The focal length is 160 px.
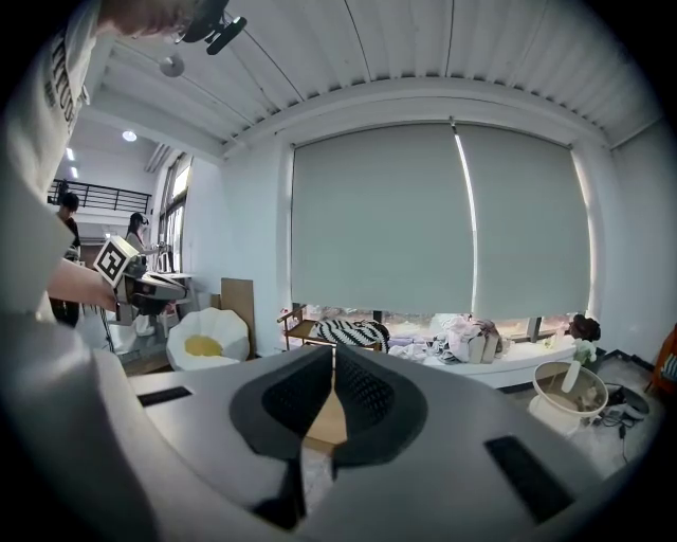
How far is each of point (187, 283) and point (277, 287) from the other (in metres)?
1.385

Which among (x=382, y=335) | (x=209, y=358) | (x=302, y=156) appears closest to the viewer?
(x=382, y=335)

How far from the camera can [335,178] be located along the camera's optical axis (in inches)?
57.22

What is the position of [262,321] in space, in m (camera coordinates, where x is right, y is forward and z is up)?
(-0.792, 1.610, -0.558)

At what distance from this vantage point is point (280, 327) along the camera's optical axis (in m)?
1.543

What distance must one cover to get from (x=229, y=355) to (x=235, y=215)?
1.571m

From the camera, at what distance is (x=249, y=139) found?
150.2 centimetres

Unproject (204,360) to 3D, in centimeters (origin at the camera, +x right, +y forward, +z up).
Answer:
(-122.7, 113.0, -84.8)

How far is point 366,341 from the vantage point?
0.928m

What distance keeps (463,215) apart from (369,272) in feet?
3.113

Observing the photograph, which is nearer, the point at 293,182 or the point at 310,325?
the point at 310,325

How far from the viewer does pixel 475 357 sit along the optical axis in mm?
916

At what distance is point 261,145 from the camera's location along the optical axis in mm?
1549

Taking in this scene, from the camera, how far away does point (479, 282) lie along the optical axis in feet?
3.485

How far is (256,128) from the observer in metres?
1.459

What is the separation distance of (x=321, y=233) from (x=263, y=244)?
597mm

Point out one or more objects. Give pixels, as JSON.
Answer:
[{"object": "table", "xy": [326, 421]}]
